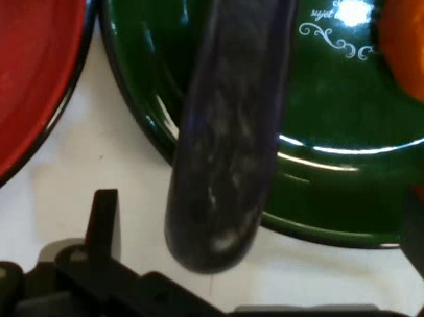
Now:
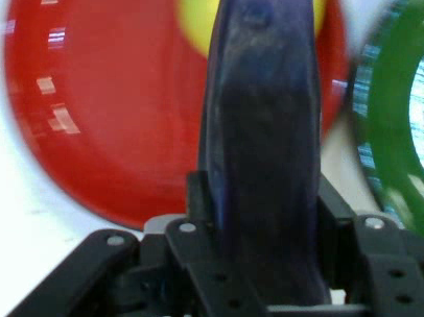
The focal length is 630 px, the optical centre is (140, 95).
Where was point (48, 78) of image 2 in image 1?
out of view
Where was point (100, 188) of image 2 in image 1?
out of view
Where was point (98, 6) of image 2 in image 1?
out of view
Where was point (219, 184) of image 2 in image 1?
moved
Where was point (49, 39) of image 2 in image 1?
out of view
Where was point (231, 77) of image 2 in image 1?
moved
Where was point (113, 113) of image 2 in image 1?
out of view
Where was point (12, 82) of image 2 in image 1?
out of view
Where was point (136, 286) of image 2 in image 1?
moved
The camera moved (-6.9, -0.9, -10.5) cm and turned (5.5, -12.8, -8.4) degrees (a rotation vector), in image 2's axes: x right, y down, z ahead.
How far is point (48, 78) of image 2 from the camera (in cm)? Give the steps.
In image 1: out of view, so can't triangulate
Depth ≈ 47.7 cm
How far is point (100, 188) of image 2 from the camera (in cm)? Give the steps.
In image 1: out of view, so can't triangulate
Depth ≈ 45.5 cm
